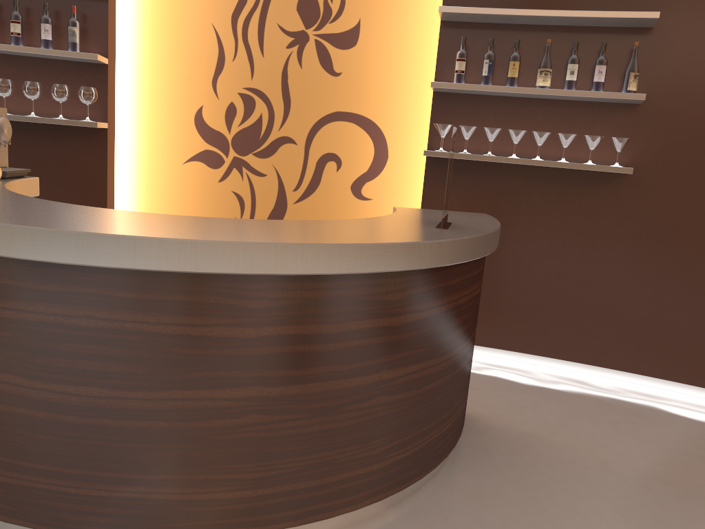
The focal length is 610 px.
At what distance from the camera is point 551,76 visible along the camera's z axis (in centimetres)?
387

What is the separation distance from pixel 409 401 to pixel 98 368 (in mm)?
1115

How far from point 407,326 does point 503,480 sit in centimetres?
100

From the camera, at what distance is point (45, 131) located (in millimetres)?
4140

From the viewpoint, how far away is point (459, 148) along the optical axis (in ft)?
13.4

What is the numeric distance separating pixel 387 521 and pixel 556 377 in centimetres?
212

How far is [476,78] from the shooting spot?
13.1 ft

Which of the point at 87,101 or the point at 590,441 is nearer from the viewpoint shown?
the point at 590,441

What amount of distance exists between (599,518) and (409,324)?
1.17 metres

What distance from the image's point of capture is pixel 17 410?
1.93 metres

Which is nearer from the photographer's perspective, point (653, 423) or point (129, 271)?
point (129, 271)

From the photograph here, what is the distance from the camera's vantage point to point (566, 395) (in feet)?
12.4

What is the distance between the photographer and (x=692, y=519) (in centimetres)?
254

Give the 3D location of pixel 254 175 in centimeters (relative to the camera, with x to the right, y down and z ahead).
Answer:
(-80, -72, 498)

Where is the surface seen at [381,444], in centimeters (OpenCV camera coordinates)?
(11, 67, 227)

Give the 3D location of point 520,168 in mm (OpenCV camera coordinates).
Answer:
(1106, -631, 4010)

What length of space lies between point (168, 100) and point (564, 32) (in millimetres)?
3016

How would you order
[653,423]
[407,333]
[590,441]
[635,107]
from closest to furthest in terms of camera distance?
[407,333] < [590,441] < [653,423] < [635,107]

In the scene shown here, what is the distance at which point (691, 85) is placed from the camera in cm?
362

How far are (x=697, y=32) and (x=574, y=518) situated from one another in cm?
285

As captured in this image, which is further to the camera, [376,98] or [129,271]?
[376,98]

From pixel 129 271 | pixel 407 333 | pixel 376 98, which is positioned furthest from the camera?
pixel 376 98

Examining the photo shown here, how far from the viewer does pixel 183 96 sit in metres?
4.89
